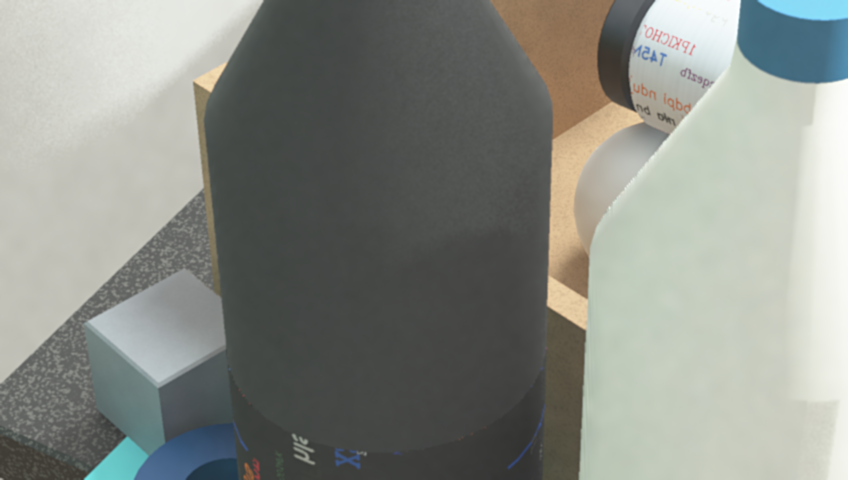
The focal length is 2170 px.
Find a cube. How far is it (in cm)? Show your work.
Position in the image: (161, 361)
Opposite edges: (136, 295), (189, 430)
Size in pixels = √((189 - 136)² + (430 - 295)²) = 145 px
True size ≈ 5.3 cm
Depth = focal length · true size / size in pixels = 2170 · 5.3 / 145 = 79.3 cm
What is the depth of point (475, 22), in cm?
51.8
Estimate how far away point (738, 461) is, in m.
0.481
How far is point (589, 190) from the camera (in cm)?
81.1
